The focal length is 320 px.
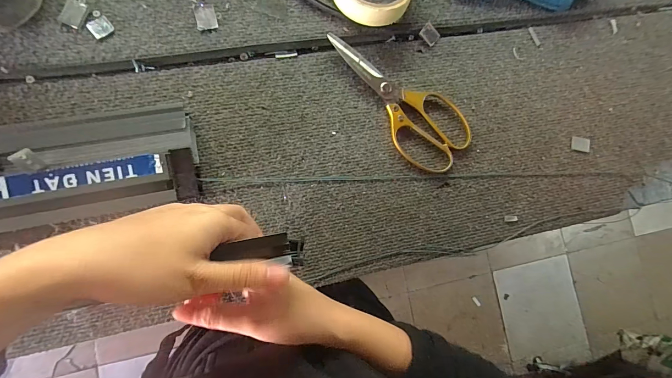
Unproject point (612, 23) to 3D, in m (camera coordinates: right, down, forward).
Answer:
(0.354, -0.212, 0.410)

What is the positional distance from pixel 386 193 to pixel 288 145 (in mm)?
120

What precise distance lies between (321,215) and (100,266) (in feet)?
0.694

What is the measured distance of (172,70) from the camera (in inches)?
13.12

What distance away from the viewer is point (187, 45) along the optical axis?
33.5 centimetres

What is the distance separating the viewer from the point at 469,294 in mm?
1454

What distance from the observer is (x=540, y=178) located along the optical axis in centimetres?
39.3

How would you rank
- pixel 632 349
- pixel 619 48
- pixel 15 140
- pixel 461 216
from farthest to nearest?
1. pixel 632 349
2. pixel 619 48
3. pixel 461 216
4. pixel 15 140

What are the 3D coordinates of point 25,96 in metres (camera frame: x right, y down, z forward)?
(-0.301, -0.089, 0.310)

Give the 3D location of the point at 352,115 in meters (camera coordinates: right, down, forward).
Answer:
(0.019, -0.083, 0.361)

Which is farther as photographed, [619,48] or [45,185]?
[619,48]

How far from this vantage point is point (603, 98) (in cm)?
40.5

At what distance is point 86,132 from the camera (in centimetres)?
29.8

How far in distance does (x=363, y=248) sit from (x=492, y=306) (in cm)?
139.5

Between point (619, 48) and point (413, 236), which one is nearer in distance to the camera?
point (413, 236)

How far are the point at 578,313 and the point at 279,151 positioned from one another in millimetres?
1828

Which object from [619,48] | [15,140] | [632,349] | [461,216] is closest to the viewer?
[15,140]

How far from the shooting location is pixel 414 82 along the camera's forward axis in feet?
1.234

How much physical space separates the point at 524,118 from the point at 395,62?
0.569ft

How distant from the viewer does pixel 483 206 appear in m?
0.378

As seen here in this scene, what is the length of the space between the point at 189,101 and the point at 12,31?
0.571ft

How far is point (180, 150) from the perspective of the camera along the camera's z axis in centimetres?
30.7
